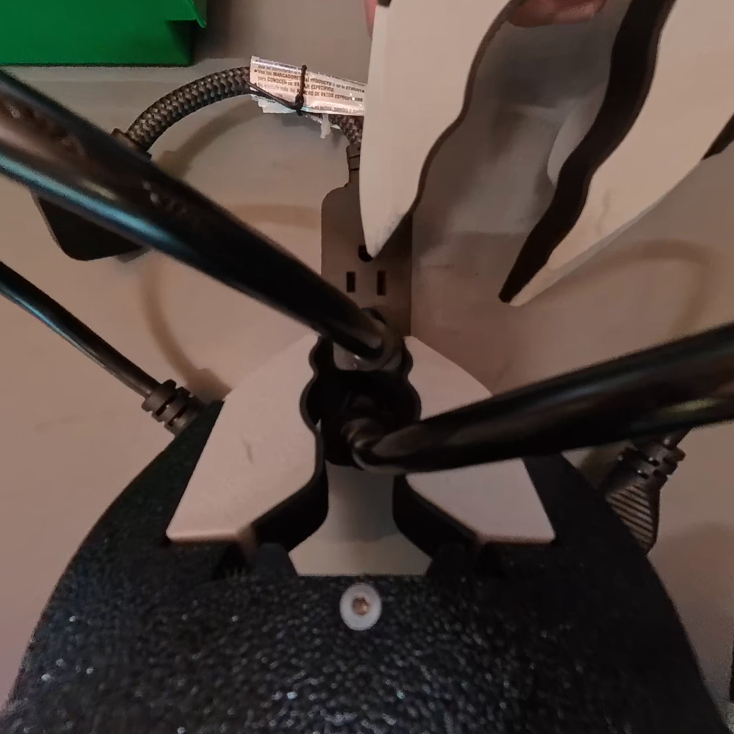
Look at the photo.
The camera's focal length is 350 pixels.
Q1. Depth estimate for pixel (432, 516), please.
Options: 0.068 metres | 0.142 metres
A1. 0.068 metres

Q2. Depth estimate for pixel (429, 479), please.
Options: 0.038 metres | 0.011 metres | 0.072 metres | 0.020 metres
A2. 0.072 metres

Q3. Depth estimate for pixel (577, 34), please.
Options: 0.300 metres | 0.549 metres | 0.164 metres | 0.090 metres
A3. 0.164 metres

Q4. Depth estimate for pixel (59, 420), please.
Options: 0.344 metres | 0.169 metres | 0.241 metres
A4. 0.169 metres

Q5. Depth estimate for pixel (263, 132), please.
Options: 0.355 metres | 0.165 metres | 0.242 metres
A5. 0.165 metres

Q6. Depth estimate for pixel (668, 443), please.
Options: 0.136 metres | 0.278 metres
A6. 0.136 metres

